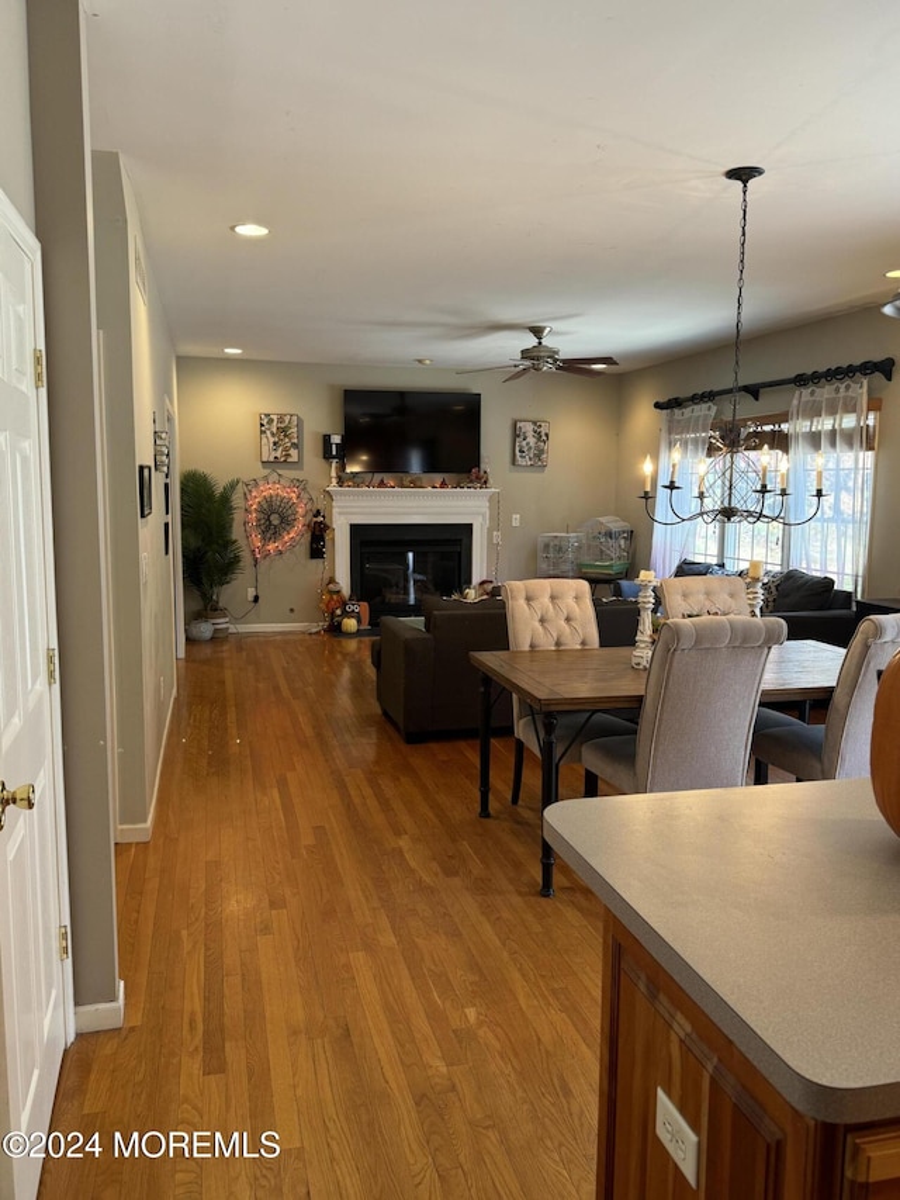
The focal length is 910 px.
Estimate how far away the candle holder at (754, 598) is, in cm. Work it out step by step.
Endpoints: (753, 578), (755, 617)
True size ≈ 17.2 cm
Size in pixels = √((755 − 753)² + (617 − 578)²) = 39 px
Depth = focal length × true size ÷ size in pixels = 910 × 17.2 ÷ 39 = 401.3 cm
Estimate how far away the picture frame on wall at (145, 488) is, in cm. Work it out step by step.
Endpoints: (145, 464), (145, 518)
True size ≈ 23.9 cm
Size in pixels = 518 − 464 = 54 px
Depth = focal length × true size ÷ size in pixels = 910 × 23.9 ÷ 54 = 402.8 cm
